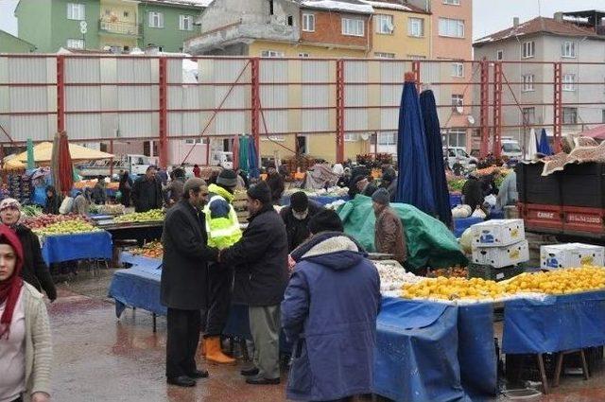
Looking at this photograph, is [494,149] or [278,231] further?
[494,149]

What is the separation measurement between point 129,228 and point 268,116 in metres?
17.7

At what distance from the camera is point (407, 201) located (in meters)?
12.7

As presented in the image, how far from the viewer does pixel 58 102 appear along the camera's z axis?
97.9ft

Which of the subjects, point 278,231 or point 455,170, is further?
point 455,170

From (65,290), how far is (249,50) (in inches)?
1703

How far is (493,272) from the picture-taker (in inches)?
429

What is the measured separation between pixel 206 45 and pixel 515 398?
5379 cm

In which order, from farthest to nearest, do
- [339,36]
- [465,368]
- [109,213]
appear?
[339,36] → [109,213] → [465,368]

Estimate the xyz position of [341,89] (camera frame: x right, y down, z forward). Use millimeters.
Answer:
(1571, -4467, 35438)

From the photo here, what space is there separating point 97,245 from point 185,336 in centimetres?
792

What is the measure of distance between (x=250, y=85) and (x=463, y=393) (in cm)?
2767

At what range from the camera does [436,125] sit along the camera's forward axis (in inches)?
515

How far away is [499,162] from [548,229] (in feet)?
62.2

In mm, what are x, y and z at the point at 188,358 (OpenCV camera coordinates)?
(-1066, 1477, 8281)

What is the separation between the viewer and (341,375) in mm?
5141

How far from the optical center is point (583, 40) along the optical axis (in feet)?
215

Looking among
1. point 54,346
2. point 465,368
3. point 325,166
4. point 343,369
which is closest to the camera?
point 343,369

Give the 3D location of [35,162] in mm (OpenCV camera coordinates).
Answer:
(-8794, -1276, 29141)

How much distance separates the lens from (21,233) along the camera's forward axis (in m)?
7.73

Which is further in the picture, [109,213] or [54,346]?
[109,213]

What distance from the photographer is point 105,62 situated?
3062cm

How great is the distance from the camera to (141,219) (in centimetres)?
1764
